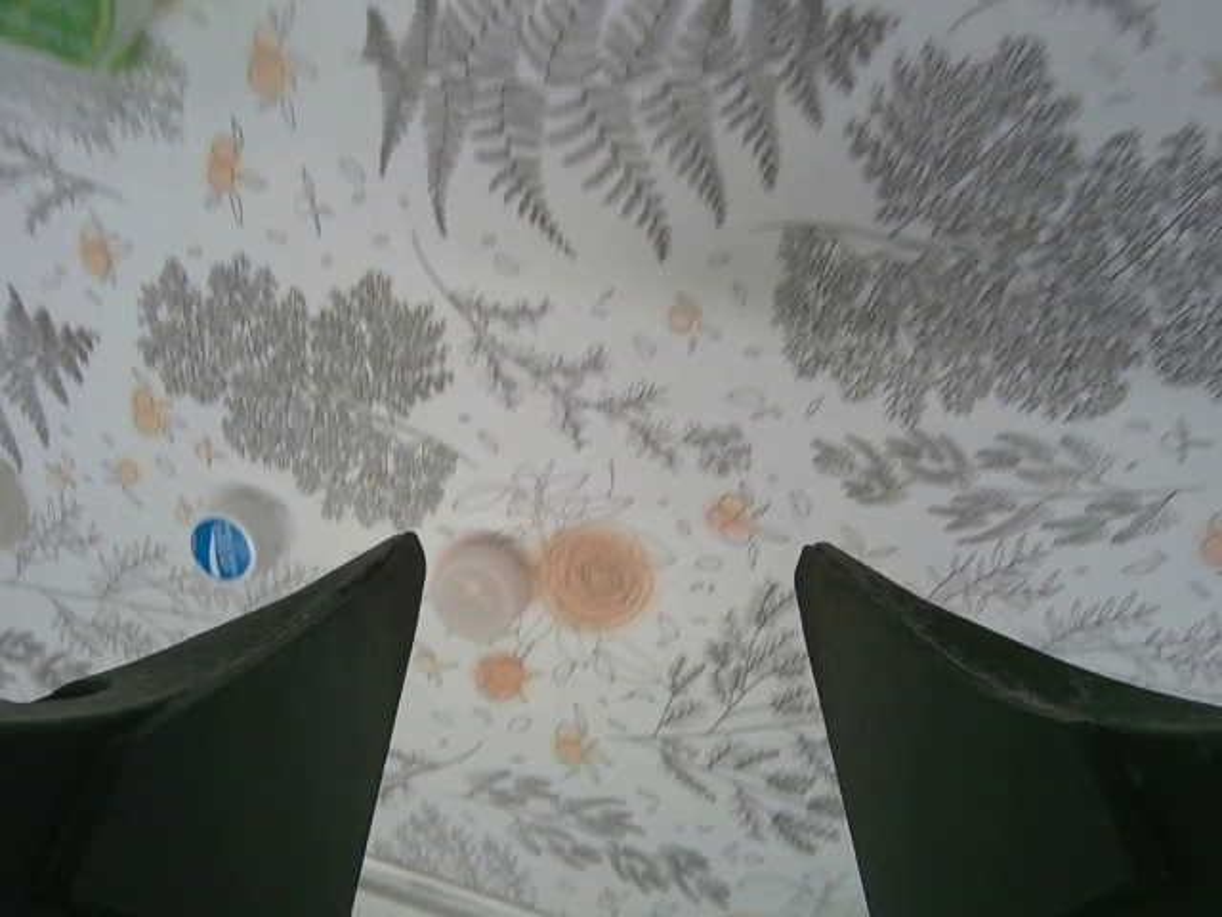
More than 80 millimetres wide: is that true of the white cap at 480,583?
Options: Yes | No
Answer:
No
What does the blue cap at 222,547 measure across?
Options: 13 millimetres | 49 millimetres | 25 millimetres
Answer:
25 millimetres
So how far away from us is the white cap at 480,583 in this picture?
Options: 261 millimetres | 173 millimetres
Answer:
261 millimetres
